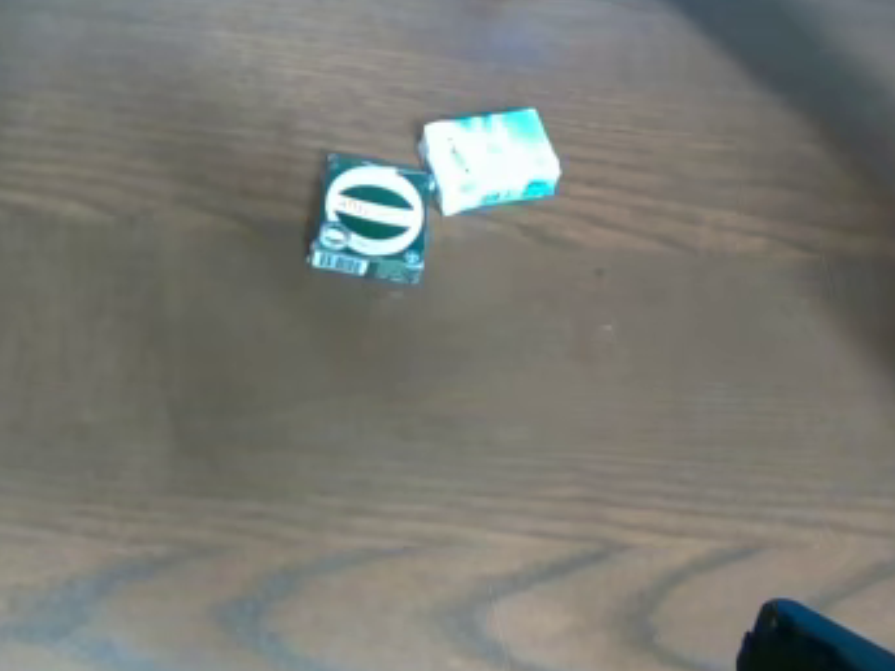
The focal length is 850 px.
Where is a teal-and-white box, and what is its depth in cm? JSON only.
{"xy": [490, 157], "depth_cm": 49.3}
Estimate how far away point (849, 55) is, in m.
0.601
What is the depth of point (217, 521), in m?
0.433
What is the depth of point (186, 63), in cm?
52.3
